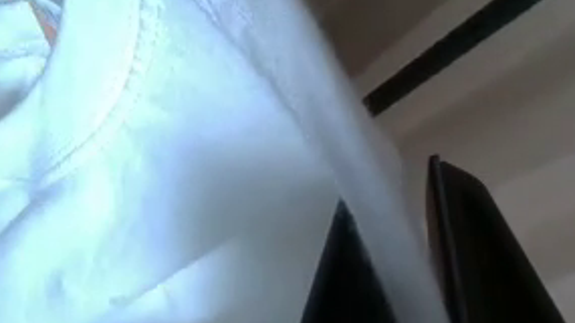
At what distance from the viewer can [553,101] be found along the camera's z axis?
0.766 m

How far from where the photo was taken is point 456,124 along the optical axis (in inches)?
34.85

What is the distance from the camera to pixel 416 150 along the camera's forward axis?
94.0 cm

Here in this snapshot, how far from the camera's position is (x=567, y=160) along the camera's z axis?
30.50 inches

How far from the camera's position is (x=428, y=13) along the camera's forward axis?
2.786ft

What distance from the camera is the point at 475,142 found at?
2.858ft

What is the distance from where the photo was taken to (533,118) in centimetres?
79.5

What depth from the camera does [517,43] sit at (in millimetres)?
775
